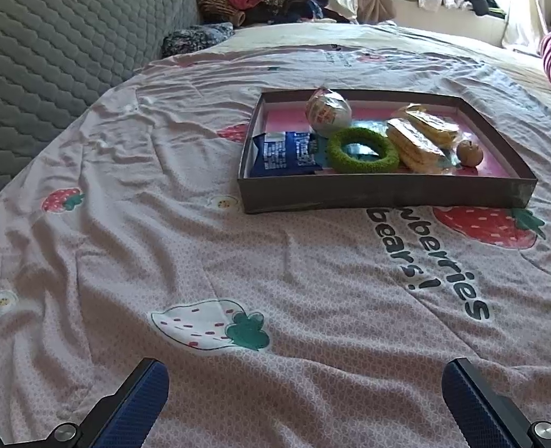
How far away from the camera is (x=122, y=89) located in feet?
2.287

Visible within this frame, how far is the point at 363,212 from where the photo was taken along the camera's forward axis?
29.8 cm

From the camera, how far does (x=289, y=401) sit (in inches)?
6.34

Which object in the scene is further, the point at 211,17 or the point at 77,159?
the point at 211,17

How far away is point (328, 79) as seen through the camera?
57.1 centimetres

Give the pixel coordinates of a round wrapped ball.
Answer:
(328, 109)

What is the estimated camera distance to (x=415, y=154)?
321 mm

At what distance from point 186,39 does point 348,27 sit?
28.49 inches

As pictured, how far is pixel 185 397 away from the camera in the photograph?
17.0 centimetres

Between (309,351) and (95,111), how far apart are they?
2.123ft

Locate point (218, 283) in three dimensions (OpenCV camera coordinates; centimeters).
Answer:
(-4.3, 4.3, 24.0)

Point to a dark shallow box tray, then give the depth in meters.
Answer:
(382, 192), 0.295 meters

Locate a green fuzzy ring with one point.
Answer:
[360,147]

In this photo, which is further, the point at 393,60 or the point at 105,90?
the point at 105,90

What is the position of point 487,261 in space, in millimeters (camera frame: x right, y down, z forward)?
(174, 27, 229)

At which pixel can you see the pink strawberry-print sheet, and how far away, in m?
[260, 273], 0.245 m

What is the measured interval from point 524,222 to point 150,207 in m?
0.386

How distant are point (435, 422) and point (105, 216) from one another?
34.3 centimetres

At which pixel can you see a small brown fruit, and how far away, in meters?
(468, 151), 0.326 meters

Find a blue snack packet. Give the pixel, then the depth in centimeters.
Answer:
(283, 151), 34.4 centimeters

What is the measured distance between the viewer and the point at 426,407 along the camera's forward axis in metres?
0.147

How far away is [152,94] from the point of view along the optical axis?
2.060ft

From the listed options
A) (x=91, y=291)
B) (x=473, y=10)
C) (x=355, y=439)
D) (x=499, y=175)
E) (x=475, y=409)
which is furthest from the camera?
(x=473, y=10)
